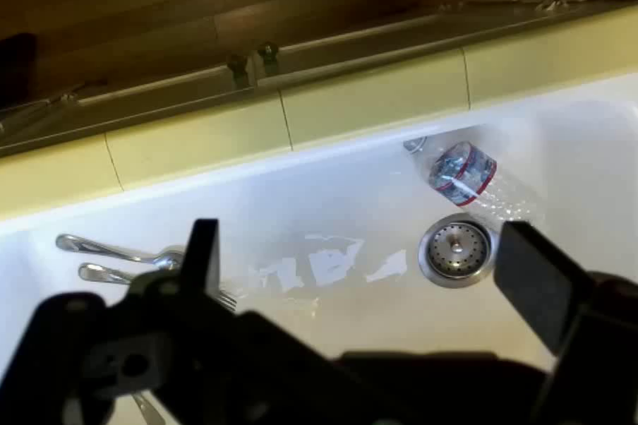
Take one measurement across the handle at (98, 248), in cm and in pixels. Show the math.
Physical size ≈ 12.2 cm
Edge pixels: (55, 240), (150, 258)
Apparent size = √((150 − 55)² + (258 − 240)²) = 97 px
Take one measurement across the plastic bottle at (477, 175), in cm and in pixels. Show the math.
Physical size ≈ 6.9 cm
Edge pixels: (456, 205), (491, 157)
Apparent size = √((491 − 456)² + (205 − 157)²) = 59 px
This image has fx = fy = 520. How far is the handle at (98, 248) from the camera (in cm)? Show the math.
Depth = focal length × physical size / apparent size = 520 × 12.2 / 97 = 65.4 cm
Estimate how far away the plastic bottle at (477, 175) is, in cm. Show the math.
Depth = focal length × physical size / apparent size = 520 × 6.9 / 59 = 60.8 cm
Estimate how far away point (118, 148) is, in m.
0.442
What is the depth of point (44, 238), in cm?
66.2
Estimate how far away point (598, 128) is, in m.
0.553
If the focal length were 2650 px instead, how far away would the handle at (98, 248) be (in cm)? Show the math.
Depth = focal length × physical size / apparent size = 2650 × 12.2 / 97 = 333.3 cm
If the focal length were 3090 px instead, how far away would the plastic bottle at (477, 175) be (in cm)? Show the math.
Depth = focal length × physical size / apparent size = 3090 × 6.9 / 59 = 361.4 cm
